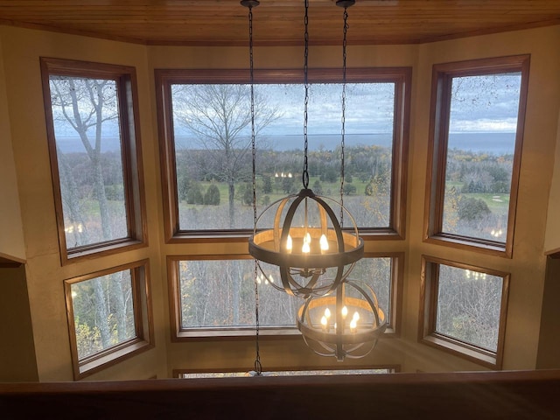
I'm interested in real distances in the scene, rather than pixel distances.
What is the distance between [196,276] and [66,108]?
221cm

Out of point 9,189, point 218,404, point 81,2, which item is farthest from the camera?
point 9,189

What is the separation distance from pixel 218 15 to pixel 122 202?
219 cm

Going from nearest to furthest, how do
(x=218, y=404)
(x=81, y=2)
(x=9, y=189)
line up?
(x=218, y=404), (x=81, y=2), (x=9, y=189)

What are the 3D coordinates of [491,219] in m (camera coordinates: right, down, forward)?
(2.19, 0.10, 4.18)

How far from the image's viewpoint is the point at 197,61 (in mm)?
4188

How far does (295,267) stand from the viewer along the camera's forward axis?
1946 millimetres

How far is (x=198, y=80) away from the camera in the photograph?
169 inches

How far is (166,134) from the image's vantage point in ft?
14.2

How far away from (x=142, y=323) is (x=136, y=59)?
287cm

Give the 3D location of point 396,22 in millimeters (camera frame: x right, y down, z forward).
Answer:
(1034, -1662, 3566)

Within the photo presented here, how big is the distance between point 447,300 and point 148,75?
409cm

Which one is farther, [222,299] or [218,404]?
[222,299]

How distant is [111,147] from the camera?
4.21 metres

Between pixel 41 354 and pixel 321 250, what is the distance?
3167 mm

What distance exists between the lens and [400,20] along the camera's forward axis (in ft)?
11.5

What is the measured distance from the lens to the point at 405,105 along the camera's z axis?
4332mm

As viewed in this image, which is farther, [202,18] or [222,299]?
[222,299]

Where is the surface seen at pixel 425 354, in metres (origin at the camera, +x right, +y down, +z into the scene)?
(1.66, 1.65, 4.59)

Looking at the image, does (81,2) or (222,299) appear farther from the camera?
(222,299)

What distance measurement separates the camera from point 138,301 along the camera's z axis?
4.55 metres

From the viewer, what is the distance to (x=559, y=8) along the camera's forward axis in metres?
3.19

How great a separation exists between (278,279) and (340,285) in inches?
86.5
